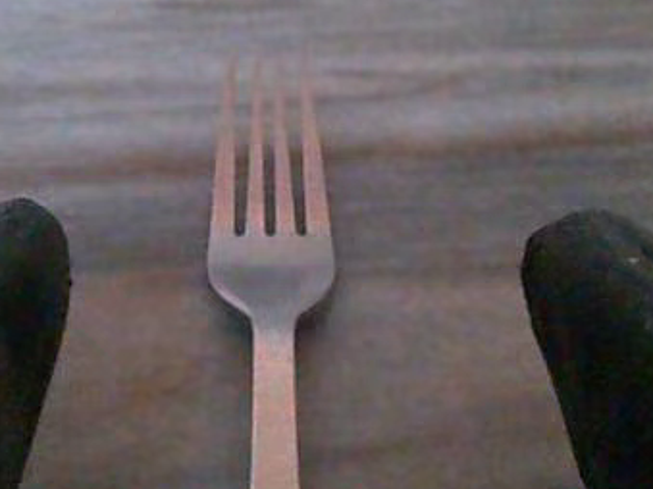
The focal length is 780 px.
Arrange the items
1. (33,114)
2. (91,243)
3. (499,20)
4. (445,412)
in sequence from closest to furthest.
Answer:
(445,412) < (91,243) < (33,114) < (499,20)

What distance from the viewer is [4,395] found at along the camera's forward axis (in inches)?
3.02

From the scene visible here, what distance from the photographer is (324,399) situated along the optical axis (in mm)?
121

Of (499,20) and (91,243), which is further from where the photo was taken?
(499,20)

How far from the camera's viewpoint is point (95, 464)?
109mm

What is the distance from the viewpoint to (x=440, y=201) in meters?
0.15

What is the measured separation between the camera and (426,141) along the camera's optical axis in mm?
167

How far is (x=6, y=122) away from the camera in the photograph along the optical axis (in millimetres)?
168

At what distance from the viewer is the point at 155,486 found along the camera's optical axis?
108 mm

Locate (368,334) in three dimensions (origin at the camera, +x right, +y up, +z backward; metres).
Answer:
(0.007, -0.015, -0.130)

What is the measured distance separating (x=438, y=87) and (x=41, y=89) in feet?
0.31

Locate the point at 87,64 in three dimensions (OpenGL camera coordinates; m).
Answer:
(-0.060, 0.045, -0.186)

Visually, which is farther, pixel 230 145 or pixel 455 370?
pixel 230 145

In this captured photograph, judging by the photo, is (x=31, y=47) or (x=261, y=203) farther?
(x=31, y=47)

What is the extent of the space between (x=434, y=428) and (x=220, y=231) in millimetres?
51

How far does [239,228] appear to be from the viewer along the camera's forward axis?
0.469 feet

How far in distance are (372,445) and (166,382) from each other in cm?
3.3

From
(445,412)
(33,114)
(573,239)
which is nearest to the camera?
(573,239)

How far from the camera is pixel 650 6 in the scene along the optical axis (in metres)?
0.21

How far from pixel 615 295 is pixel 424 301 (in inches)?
2.15

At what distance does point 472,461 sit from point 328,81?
9.9 centimetres

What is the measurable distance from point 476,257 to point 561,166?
0.111 feet

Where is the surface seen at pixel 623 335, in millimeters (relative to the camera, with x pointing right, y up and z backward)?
(29, -9, -81)
